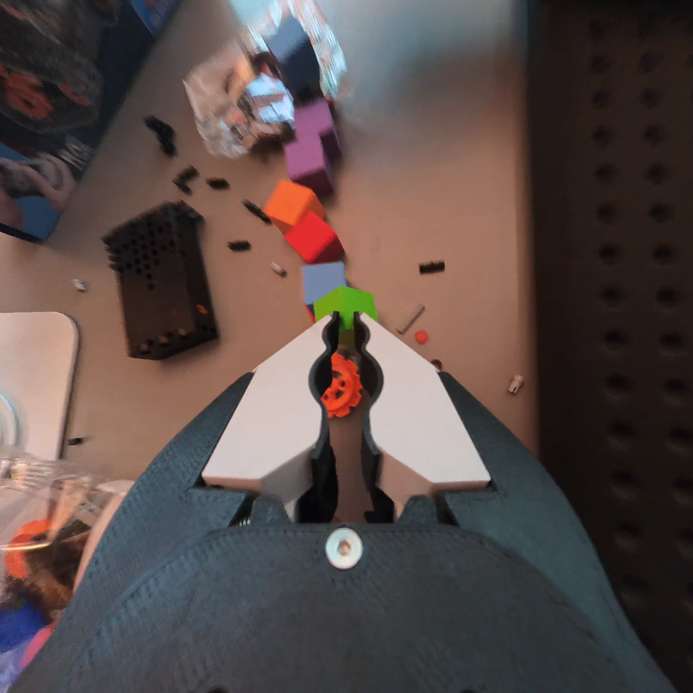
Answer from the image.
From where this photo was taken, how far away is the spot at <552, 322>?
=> approximately 15.6 cm
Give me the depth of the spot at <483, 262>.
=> approximately 18.3 cm
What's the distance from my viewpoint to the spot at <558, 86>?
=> approximately 16.8 cm
